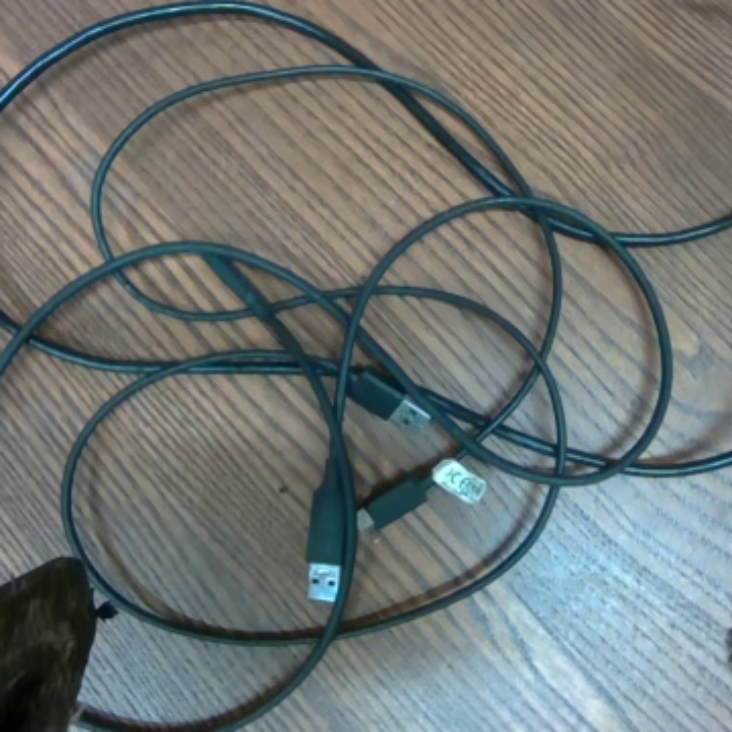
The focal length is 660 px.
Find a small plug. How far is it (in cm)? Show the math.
Location: (377, 395)
Edges: (353, 379), (424, 426)
Size in the image = sqrt((424 - 353)^2 + (426 - 379)^2) = 85 px
True size ≈ 3.1 cm
Distance from the camera = focal length * true size / size in the image = 660 * 3.1 / 85 = 24.1 cm
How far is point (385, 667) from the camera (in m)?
0.235
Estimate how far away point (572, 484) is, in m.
0.243
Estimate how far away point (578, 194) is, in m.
0.272
